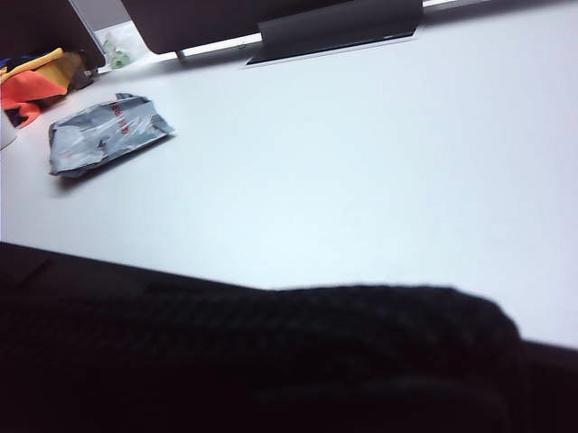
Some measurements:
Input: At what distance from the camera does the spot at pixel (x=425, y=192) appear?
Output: About 16.6 inches.
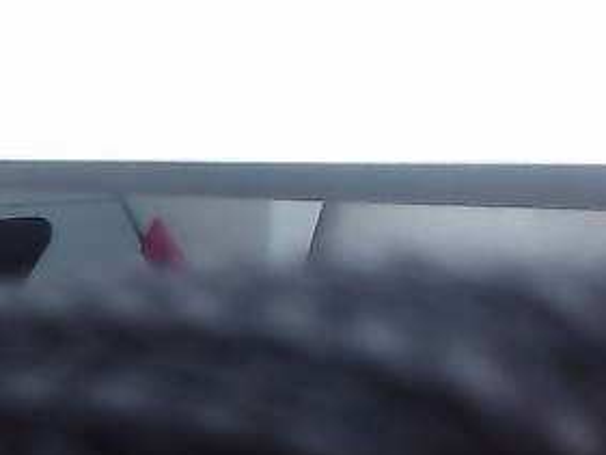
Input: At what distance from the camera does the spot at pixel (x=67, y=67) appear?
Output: About 21.9 inches.
